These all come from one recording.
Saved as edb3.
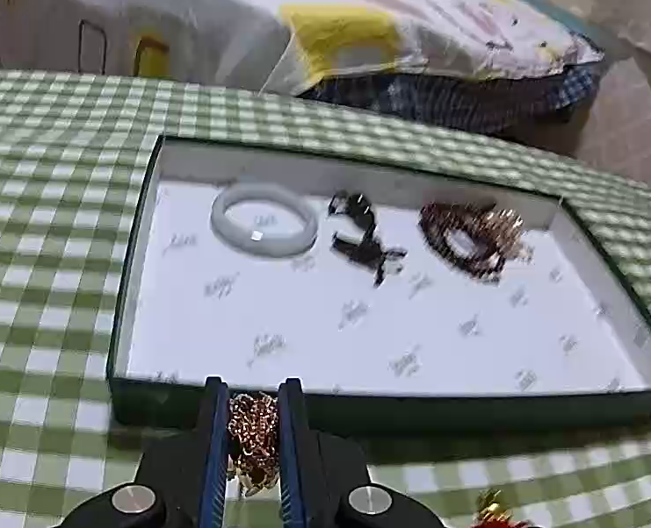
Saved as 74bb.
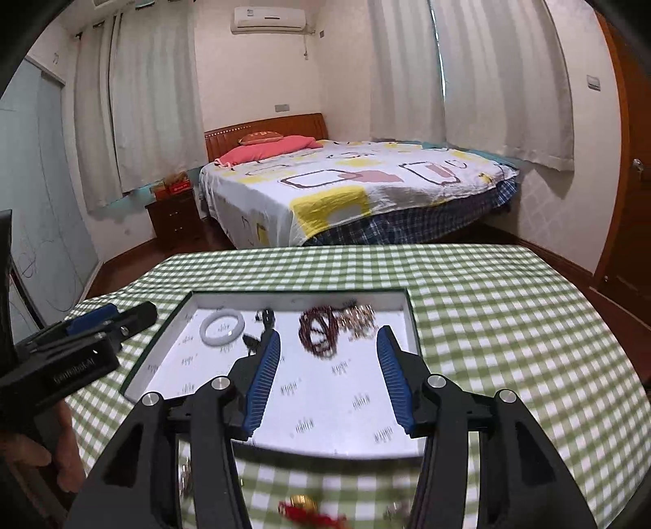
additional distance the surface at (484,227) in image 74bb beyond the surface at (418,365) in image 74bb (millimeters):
1381
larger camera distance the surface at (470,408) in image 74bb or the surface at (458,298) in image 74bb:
surface at (458,298) in image 74bb
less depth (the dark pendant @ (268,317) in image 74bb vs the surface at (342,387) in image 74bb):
surface at (342,387) in image 74bb
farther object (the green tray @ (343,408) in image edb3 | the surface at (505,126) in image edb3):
surface at (505,126) in image edb3
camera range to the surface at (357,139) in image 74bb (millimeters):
2299
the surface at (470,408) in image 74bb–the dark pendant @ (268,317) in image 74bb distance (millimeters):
289
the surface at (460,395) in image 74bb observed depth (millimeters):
67
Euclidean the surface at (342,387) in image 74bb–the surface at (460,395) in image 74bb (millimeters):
188
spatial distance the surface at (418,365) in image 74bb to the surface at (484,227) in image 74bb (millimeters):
1762
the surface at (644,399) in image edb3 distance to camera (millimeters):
263
